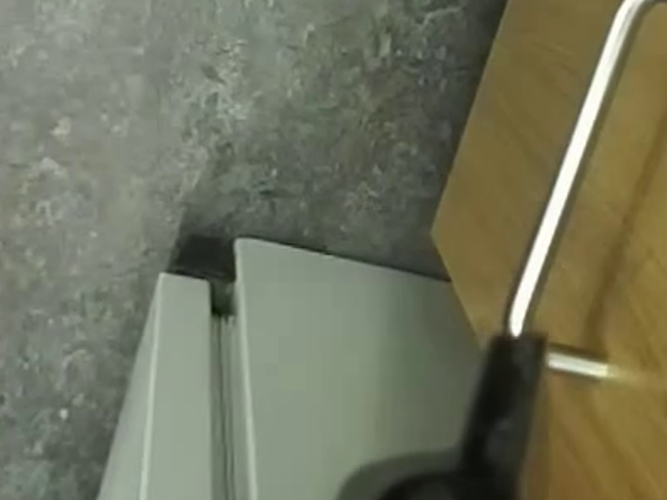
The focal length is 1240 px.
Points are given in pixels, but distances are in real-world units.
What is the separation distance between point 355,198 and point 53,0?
27.5cm

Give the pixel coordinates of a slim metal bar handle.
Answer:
(580, 156)

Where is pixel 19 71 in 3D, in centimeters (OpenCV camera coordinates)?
(-23.2, -13.8, 103.4)

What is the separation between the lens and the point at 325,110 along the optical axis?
41.29 inches

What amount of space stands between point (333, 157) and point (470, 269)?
0.249 m

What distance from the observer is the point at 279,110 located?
3.438 ft

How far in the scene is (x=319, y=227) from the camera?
3.544 ft

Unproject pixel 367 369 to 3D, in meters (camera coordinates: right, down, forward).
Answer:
(0.025, 0.083, 0.882)

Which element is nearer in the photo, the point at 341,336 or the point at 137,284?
the point at 341,336

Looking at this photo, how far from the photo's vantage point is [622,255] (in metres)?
0.336

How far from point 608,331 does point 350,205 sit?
2.448 feet

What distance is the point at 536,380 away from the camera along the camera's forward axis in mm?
142

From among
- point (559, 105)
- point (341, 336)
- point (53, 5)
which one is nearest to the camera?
point (559, 105)

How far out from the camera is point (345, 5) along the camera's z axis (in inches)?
40.21

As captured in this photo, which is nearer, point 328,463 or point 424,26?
point 328,463

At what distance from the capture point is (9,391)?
44.31 inches

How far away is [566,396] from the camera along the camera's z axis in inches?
13.85

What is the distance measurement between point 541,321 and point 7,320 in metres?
0.789
